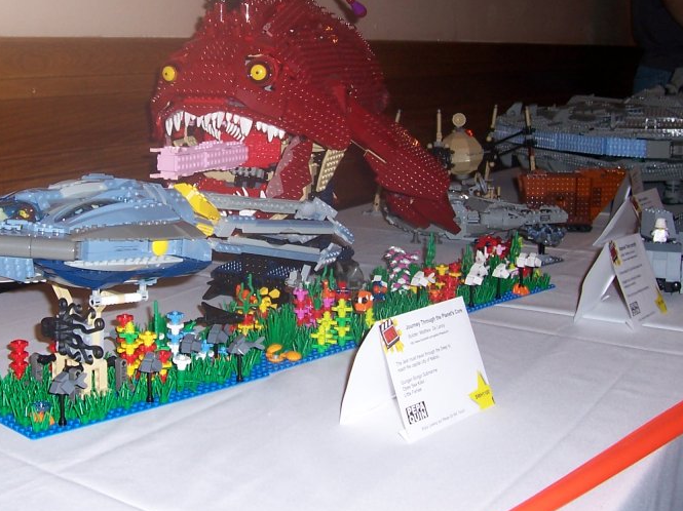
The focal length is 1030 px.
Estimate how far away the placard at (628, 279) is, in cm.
117.3
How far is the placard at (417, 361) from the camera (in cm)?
85.7
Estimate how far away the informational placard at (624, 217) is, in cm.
159.4
